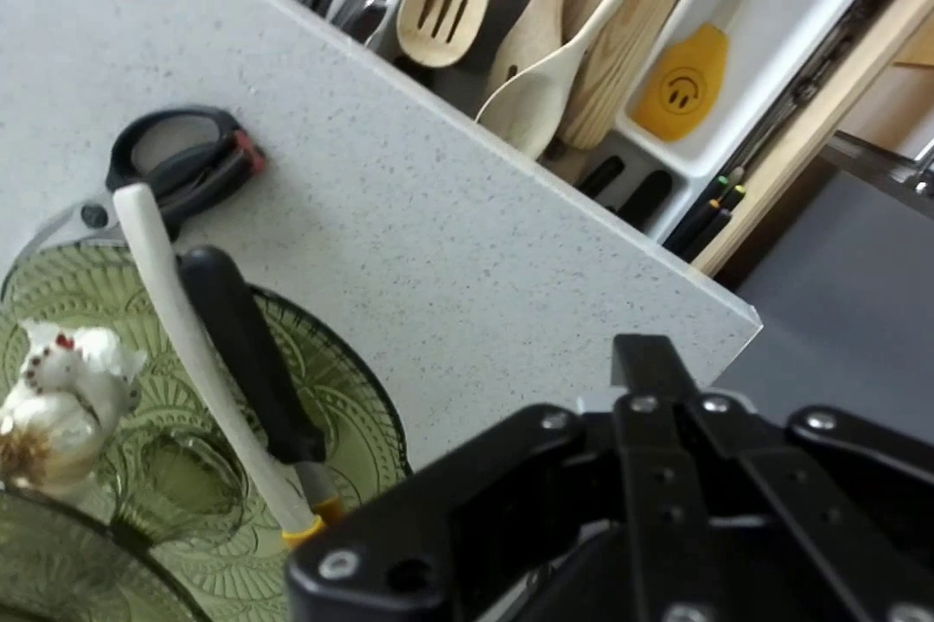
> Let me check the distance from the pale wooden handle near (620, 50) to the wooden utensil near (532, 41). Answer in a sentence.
It comes to 6.6 cm.
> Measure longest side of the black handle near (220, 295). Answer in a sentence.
It's 13.2 cm long.
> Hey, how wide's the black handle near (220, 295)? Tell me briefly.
Best guess: 2.8 cm.
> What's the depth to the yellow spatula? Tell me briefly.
Close to 50.5 cm.
